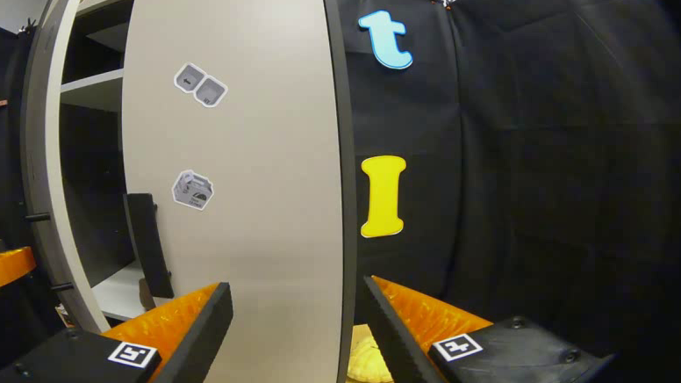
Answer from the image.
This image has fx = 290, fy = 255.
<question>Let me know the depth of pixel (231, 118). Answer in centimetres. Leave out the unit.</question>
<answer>28</answer>
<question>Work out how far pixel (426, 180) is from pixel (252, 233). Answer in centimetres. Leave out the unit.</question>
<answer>82</answer>
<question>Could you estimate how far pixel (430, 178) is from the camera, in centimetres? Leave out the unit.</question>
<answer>102</answer>
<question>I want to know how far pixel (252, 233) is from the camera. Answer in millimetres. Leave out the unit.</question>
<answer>312</answer>
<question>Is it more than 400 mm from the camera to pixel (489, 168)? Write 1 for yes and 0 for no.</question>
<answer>1</answer>
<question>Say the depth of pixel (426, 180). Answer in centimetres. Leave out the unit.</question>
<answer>102</answer>
